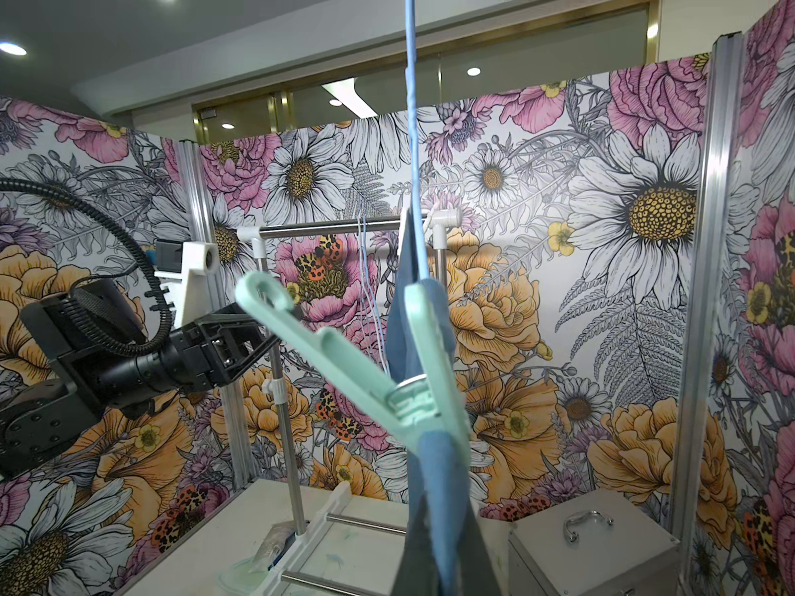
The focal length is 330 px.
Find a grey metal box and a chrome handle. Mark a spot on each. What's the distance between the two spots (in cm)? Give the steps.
Grey metal box: pixel (621, 559), depth ≈ 54.7 cm
Chrome handle: pixel (581, 516), depth ≈ 62.6 cm
Offset in the image plane ≈ 3.9 cm
Depth offset = 62.6 − 54.7 = 7.9 cm
Straight-line distance = √(offset in the image plane² + depth offset²) = √(3.9² + 7.9²) = 8.8 cm
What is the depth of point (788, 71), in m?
0.441
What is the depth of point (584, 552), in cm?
56.2
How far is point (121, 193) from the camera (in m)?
0.732
